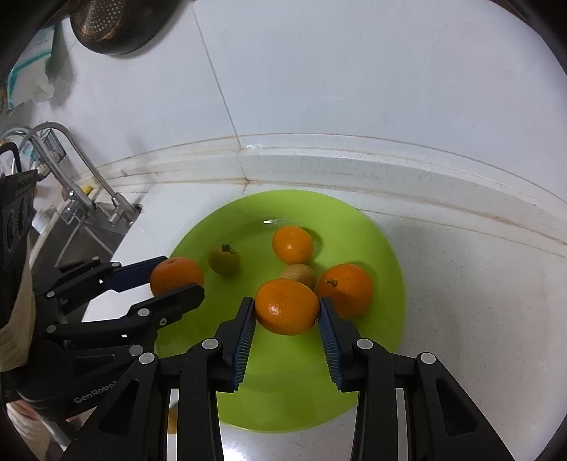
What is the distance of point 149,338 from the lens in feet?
0.28

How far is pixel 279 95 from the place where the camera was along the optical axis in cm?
18.1

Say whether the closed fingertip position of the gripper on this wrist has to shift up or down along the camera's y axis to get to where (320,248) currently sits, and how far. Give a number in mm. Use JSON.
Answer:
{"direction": "up", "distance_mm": 33}

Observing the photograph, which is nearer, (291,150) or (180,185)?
(291,150)

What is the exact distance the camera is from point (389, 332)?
0.13m

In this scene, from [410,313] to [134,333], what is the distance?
190mm

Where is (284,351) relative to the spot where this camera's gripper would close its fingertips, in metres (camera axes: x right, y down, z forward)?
(-0.003, 0.044, 0.022)

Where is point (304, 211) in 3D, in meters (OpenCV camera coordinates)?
(0.017, -0.032, 0.210)

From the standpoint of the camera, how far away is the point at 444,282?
15.8 centimetres

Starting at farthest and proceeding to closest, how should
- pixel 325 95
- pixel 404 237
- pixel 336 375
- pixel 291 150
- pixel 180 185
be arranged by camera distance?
pixel 180 185 → pixel 291 150 → pixel 404 237 → pixel 325 95 → pixel 336 375

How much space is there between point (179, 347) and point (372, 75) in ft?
0.94

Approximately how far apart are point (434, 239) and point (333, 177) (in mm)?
129

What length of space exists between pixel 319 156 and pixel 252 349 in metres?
0.20

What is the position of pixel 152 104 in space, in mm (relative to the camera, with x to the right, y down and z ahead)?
(-185, -194, 214)

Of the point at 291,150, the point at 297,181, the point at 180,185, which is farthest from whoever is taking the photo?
the point at 180,185

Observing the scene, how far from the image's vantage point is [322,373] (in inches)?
5.18

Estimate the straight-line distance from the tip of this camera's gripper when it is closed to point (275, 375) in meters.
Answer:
0.06

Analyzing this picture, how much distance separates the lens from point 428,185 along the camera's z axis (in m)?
0.19

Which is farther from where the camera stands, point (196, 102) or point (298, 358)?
point (196, 102)

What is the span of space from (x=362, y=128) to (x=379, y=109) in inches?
1.13

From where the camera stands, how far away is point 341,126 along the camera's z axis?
0.634ft

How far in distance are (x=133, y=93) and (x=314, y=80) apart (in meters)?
0.26

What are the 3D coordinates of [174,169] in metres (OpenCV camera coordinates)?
(-0.181, -0.121, 0.306)

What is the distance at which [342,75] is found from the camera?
5.74 inches

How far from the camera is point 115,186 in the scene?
0.40 m

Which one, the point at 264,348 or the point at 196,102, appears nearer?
the point at 264,348

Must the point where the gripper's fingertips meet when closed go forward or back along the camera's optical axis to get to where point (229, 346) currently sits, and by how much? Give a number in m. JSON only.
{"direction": "back", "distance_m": 0.052}
